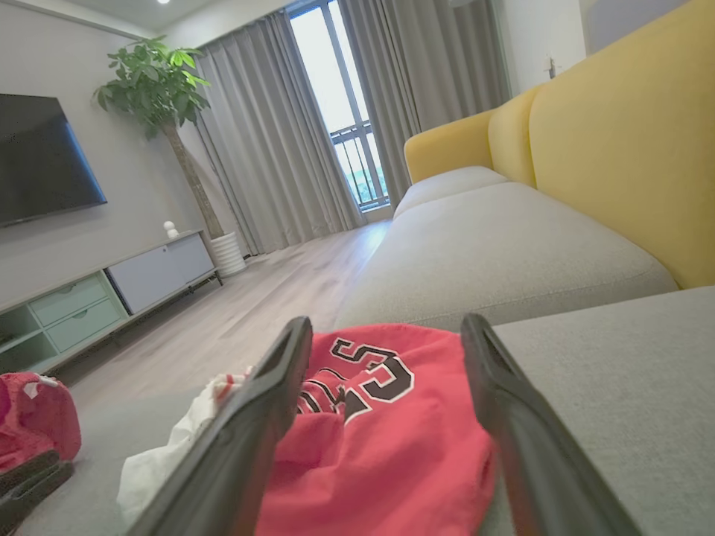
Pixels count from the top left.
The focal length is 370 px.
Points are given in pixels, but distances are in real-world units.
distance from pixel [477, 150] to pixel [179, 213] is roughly 255 cm
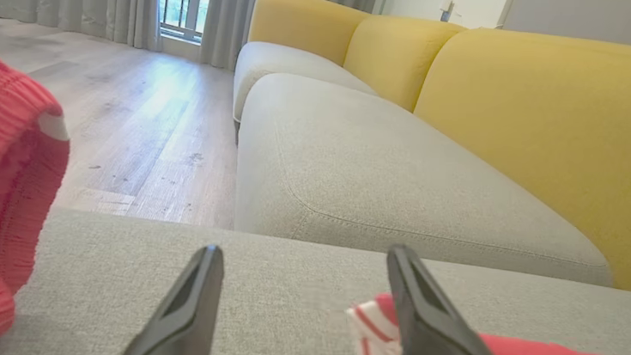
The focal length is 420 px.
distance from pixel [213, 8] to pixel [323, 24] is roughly 114 cm
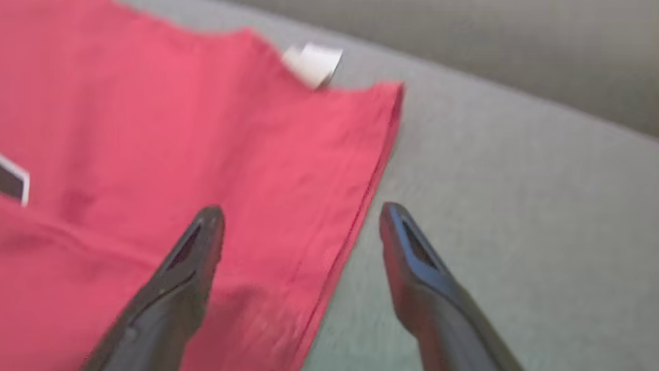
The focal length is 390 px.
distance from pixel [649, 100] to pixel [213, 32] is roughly 37 cm
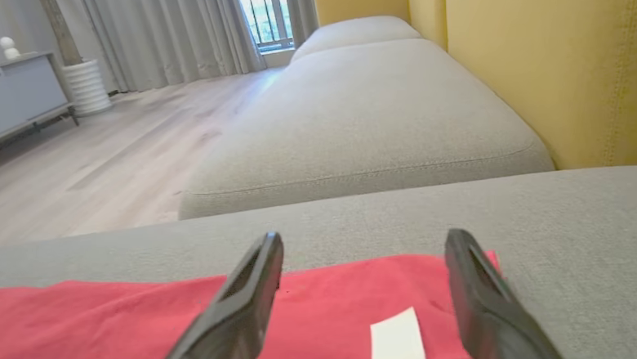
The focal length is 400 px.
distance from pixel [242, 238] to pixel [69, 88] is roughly 304 cm
